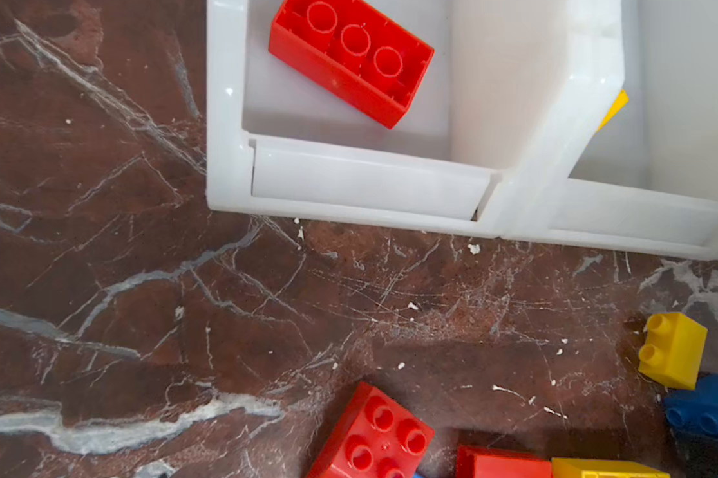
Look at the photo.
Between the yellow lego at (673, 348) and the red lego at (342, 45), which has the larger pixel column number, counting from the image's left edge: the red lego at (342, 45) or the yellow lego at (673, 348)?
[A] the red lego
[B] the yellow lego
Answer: B
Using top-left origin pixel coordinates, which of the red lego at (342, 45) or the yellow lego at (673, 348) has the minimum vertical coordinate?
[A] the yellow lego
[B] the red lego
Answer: B
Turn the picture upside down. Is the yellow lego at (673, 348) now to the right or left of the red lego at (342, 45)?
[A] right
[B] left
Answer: B
